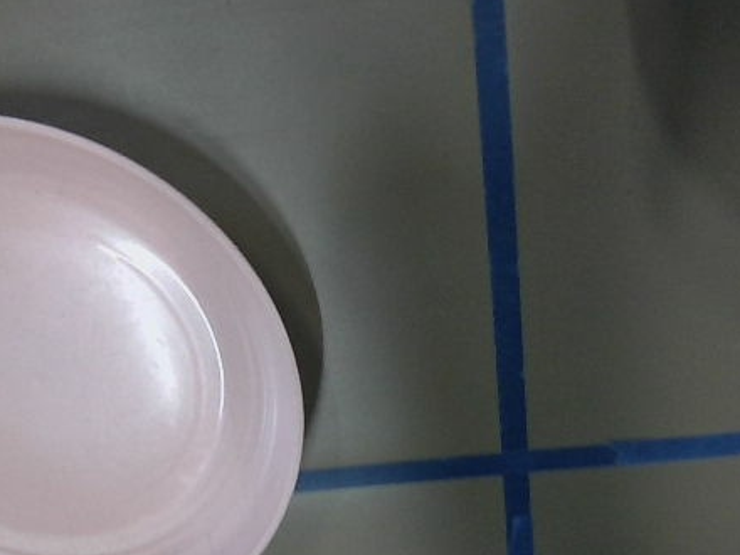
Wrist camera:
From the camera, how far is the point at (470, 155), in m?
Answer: 0.258 m
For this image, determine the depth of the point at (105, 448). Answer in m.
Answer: 0.292 m
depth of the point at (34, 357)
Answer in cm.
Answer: 28.0 cm
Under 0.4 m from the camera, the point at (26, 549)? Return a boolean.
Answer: True
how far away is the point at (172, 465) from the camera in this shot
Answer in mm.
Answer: 293 mm
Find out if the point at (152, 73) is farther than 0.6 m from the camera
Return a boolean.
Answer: False
